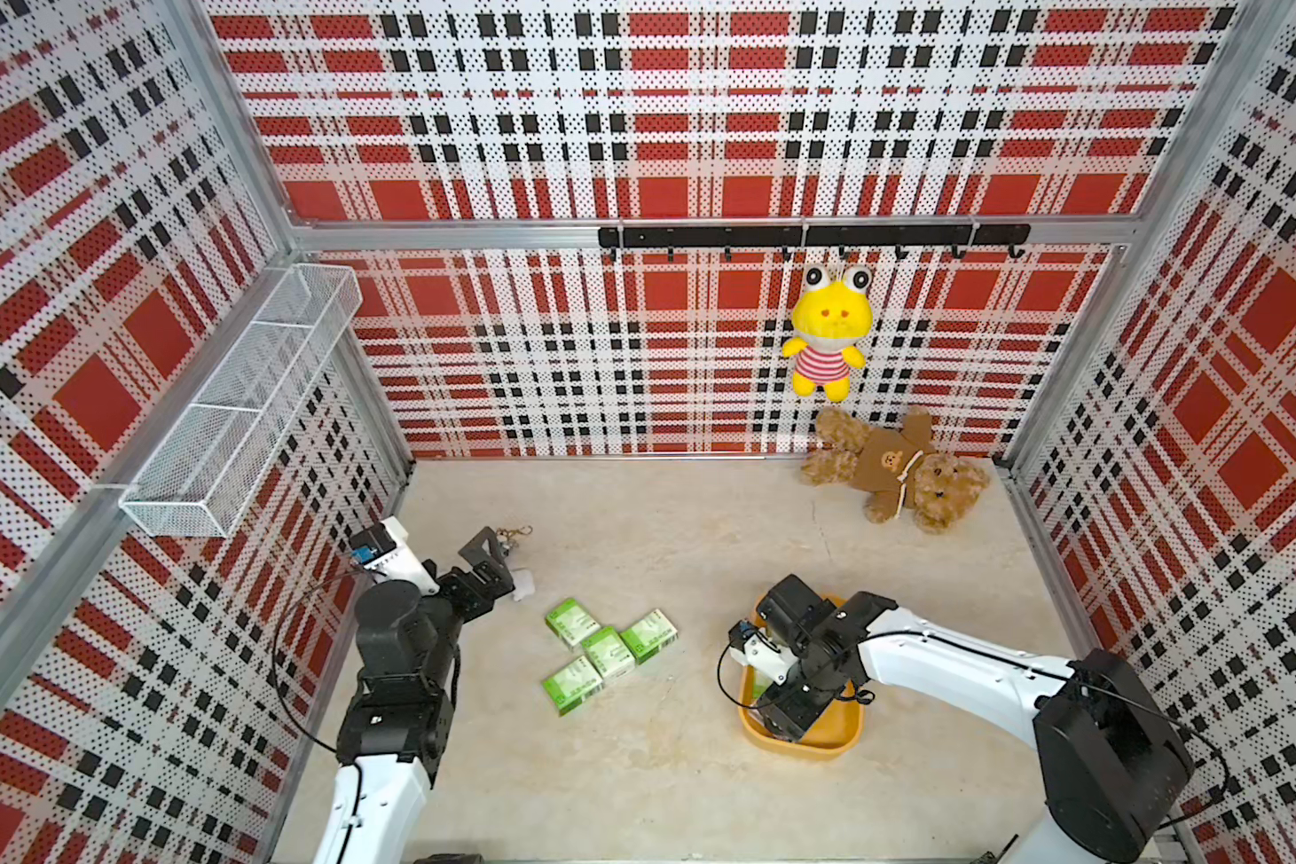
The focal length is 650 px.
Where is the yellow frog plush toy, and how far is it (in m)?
(824, 353), 0.999 m
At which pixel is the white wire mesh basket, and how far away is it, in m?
(199, 481), 0.697 m
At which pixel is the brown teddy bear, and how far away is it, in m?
(900, 471), 1.112 m
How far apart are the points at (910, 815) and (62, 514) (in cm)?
97.2
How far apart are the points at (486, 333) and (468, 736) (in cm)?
63.3
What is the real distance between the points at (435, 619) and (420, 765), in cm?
15.4
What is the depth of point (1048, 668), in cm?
50.1
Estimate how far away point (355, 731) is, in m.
0.554
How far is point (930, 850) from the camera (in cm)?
82.0
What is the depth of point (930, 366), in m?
1.133
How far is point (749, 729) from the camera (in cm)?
84.7
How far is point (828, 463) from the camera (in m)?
1.131
